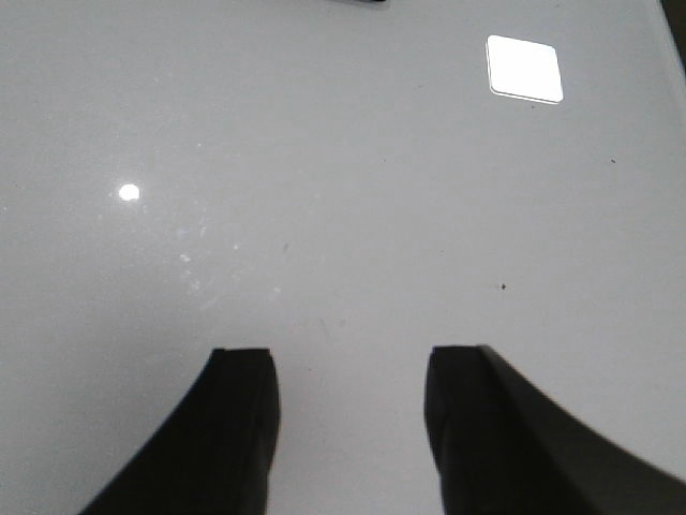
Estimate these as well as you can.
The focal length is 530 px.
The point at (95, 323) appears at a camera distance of 0.306 meters.
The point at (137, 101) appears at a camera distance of 0.380 meters.
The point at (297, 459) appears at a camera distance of 0.292 meters.
